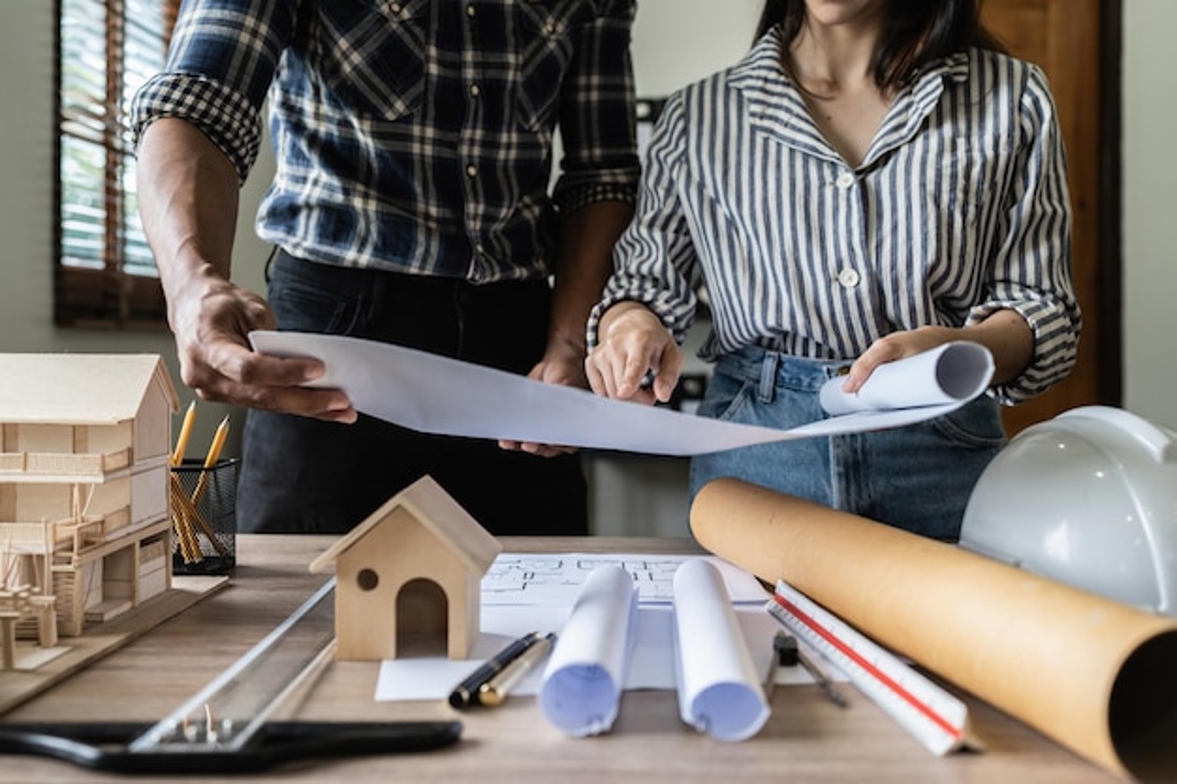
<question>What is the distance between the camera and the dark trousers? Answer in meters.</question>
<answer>I'd estimate 1.7 metres.</answer>
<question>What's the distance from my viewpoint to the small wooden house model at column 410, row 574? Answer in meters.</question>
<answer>That's 1.1 metres.</answer>
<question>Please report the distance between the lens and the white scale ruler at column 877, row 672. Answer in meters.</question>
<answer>Looks like 1.0 metres.</answer>
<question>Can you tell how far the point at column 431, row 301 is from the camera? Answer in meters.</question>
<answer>1.7 metres, roughly.</answer>
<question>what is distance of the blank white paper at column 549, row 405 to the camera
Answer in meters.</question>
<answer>Approximately 1.2 metres.</answer>
